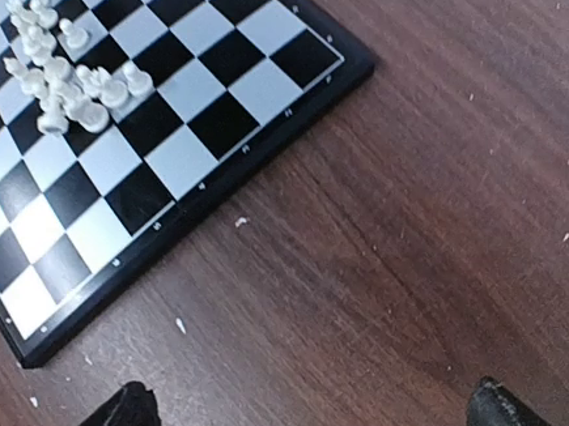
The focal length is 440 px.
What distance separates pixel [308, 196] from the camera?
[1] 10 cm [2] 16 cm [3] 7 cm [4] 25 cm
4

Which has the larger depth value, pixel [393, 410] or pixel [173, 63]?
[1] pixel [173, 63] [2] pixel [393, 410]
1

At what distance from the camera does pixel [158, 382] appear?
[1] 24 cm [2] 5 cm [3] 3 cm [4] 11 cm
1

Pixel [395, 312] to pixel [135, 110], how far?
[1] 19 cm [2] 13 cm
1

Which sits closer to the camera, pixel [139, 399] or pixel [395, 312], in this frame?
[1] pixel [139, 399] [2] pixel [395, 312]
1

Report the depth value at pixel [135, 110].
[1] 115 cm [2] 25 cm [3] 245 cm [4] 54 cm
2

